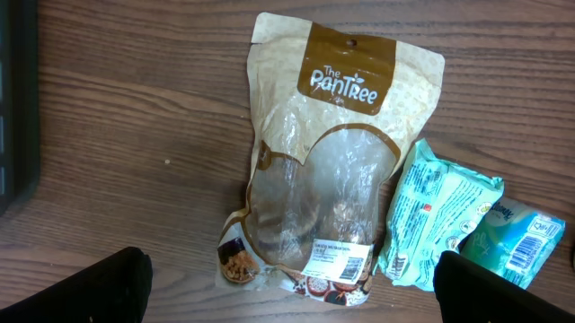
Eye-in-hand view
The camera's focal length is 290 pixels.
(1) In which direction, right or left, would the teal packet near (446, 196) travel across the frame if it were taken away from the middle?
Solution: right
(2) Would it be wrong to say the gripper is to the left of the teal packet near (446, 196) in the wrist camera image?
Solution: no
